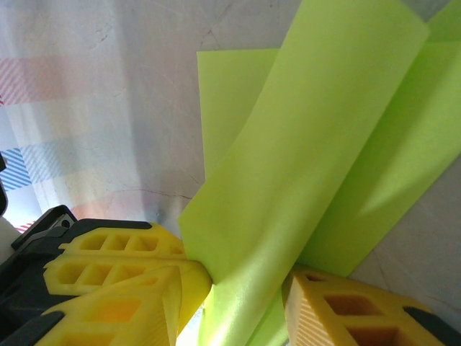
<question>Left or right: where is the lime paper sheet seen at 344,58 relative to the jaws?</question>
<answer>right</answer>
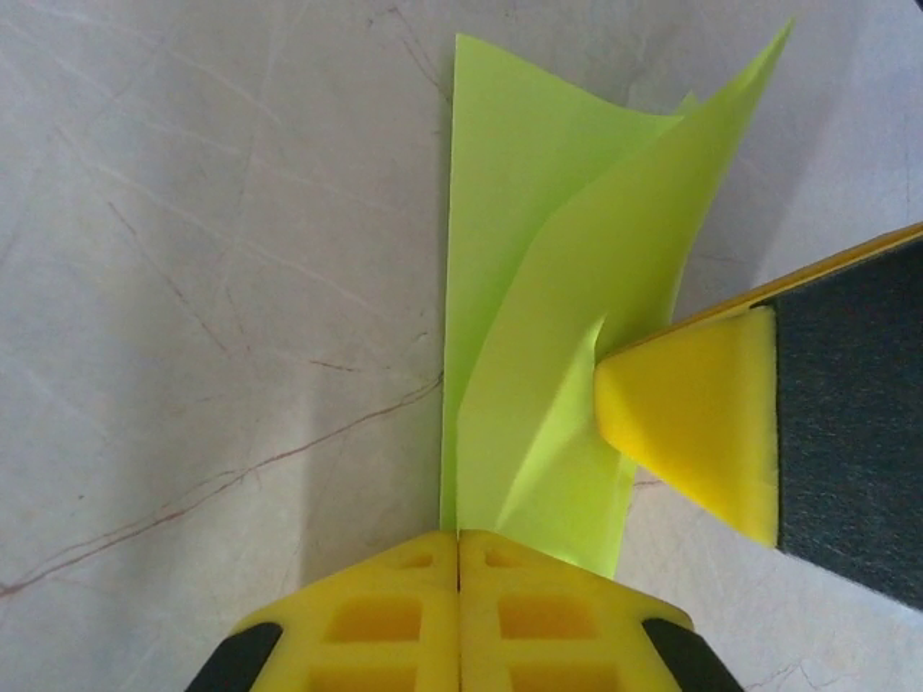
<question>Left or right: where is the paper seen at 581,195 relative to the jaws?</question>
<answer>right</answer>
